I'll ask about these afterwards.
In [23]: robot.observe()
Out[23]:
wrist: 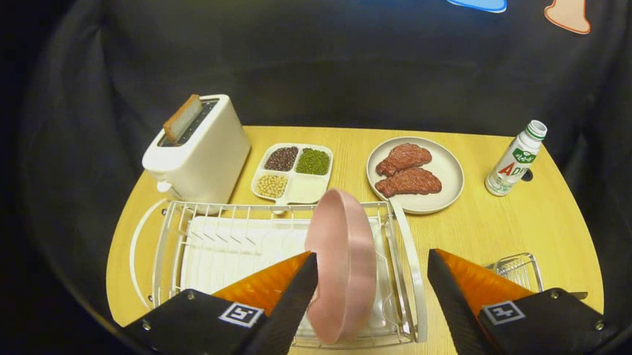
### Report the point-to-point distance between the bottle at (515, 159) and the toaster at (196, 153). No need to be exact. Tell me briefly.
It comes to 535mm.

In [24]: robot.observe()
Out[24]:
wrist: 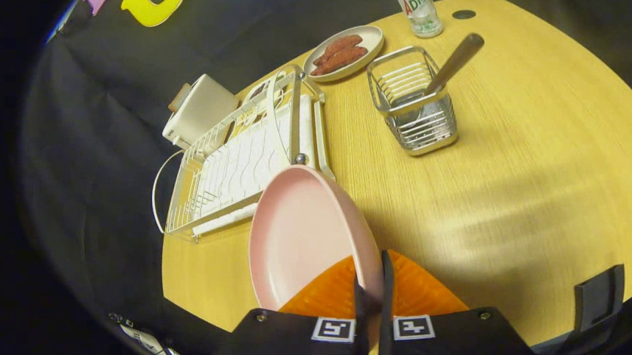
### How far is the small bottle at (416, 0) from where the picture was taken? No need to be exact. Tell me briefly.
Close to 272mm.

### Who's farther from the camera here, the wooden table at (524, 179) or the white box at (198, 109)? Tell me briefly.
That would be the white box.

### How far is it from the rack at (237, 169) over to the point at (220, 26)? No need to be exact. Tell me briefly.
I get 497mm.

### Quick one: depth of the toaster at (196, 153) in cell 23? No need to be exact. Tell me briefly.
The depth is 362mm.

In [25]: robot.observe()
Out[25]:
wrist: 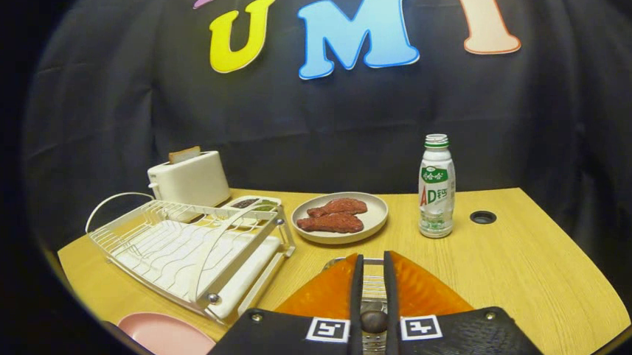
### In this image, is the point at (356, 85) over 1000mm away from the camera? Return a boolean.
false

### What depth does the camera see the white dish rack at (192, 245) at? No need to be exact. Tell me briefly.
I'd say 411mm.

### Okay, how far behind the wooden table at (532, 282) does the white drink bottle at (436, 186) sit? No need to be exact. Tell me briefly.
Looks like 141mm.

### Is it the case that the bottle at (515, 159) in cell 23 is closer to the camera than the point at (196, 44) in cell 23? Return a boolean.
true

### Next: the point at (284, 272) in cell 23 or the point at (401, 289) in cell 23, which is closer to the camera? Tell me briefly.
The point at (284, 272) in cell 23 is in front.

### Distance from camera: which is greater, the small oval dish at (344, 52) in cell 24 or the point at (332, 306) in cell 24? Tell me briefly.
I'd go with the small oval dish at (344, 52) in cell 24.

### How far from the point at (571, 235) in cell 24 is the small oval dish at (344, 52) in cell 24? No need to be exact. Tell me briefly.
Estimated: 527mm.

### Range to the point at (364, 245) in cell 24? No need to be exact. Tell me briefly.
It's 119mm away.

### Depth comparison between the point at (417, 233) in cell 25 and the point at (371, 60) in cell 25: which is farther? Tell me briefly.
It's the point at (371, 60) in cell 25.

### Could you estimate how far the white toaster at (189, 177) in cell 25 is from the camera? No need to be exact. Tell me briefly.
Roughly 553mm.

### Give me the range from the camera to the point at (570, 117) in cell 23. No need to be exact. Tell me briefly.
Looks like 398mm.

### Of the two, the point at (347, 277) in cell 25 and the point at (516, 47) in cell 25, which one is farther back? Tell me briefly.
The point at (516, 47) in cell 25 is the more distant one.

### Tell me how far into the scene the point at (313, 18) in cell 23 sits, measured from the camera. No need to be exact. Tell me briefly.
Approximately 385mm.

